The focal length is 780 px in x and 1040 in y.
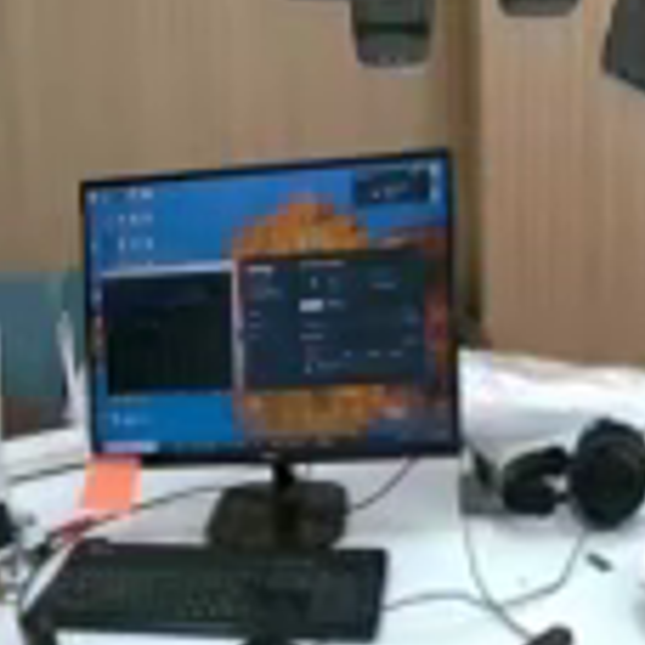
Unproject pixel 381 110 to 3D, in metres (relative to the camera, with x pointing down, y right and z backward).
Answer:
(-0.571, 0.212, -2.759)

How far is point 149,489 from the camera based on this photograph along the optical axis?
128.3 cm

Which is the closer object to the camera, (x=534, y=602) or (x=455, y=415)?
(x=534, y=602)

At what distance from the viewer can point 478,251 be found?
8.859 feet

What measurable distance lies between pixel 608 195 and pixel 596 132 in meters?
0.163

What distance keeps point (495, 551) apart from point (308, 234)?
41.4 centimetres

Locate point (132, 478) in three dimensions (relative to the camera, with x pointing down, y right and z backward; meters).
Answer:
(0.169, -0.274, -1.123)

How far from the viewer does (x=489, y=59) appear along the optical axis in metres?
2.526

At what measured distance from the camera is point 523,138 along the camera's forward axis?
8.392 feet

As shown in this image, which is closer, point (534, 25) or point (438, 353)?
point (438, 353)

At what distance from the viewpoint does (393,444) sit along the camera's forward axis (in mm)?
1094

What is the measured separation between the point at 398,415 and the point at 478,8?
1751 millimetres

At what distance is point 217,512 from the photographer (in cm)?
116.4

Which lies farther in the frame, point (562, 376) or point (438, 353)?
point (562, 376)

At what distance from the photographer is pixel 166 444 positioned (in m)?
1.138

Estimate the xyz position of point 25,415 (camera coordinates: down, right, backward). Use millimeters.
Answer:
(222, -937, -2444)

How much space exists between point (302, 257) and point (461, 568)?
1.264 feet

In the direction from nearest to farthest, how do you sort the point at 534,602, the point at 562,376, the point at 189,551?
the point at 534,602 → the point at 189,551 → the point at 562,376

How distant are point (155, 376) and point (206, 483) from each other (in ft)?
0.683

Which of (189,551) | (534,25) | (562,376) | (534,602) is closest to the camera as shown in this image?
(534,602)

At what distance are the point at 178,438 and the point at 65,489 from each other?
1.014 feet

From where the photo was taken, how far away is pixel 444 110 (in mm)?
2761

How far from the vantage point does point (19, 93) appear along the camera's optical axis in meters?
2.732
